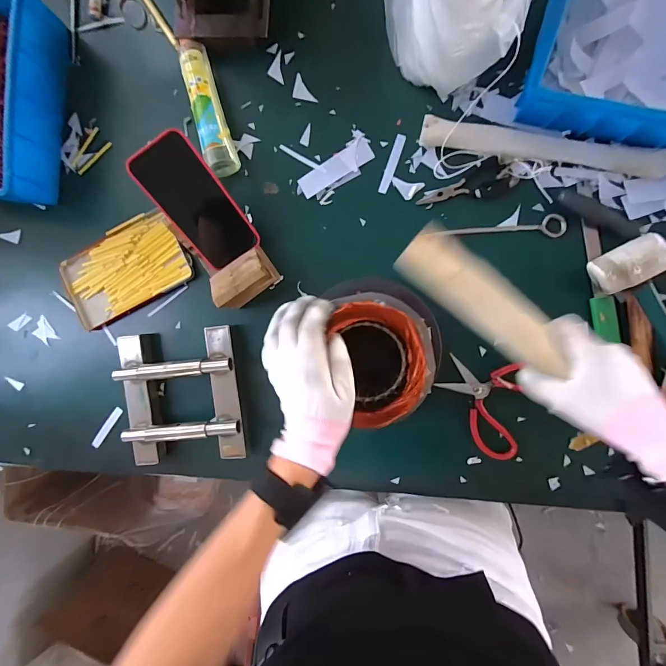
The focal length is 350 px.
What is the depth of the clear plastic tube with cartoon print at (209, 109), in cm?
49.2
